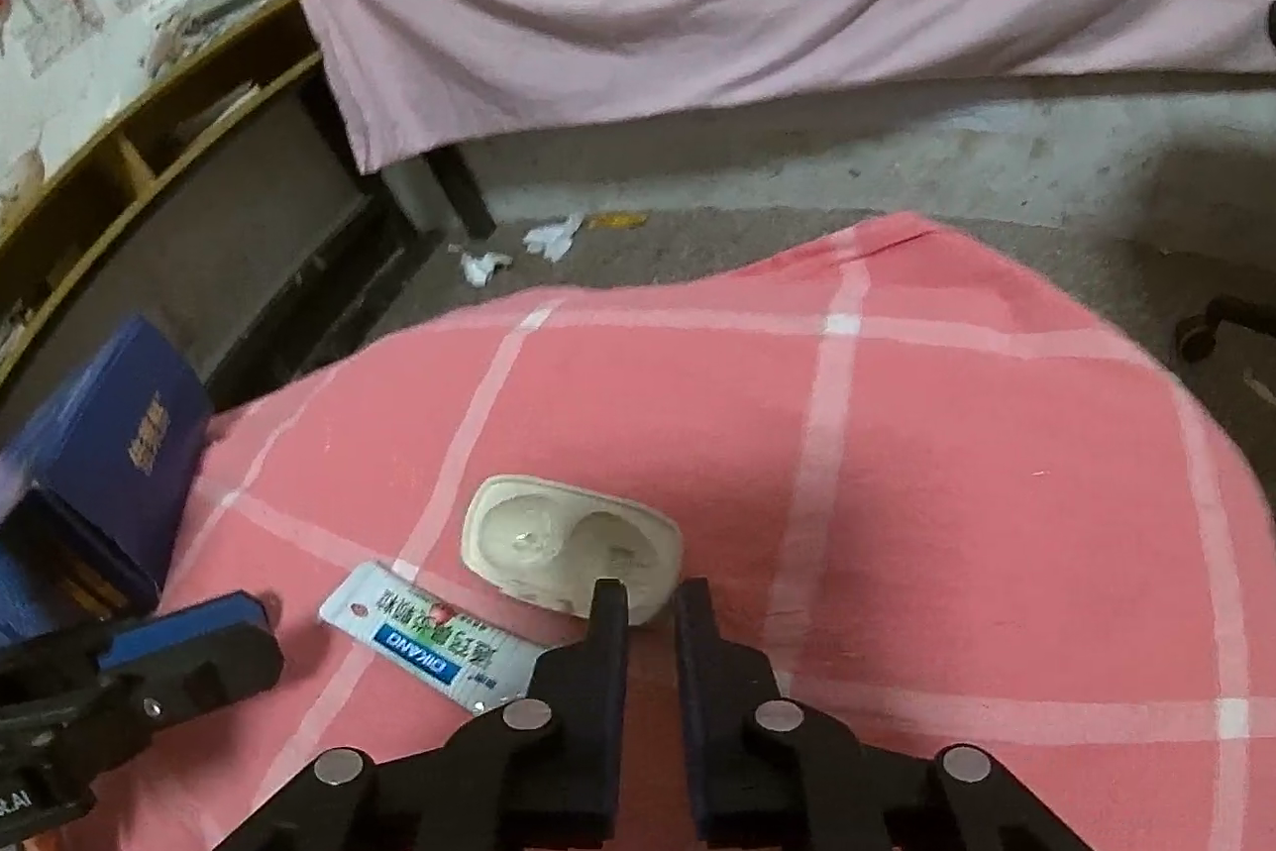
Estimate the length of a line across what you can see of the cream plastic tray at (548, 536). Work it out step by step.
True size ≈ 2.9 cm
Edge pixels: (556, 611), (586, 489)
Size in pixels = √((586 − 556)² + (611 − 489)²) = 126 px
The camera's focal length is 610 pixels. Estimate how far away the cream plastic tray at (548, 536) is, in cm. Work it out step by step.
Depth = focal length × true size ÷ size in pixels = 610 × 2.9 ÷ 126 = 14.0 cm
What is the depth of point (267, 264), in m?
1.143
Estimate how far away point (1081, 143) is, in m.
0.635
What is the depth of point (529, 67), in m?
0.829
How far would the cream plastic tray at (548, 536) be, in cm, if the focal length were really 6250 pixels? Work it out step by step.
Depth = focal length × true size ÷ size in pixels = 6250 × 2.9 ÷ 126 = 143.8 cm
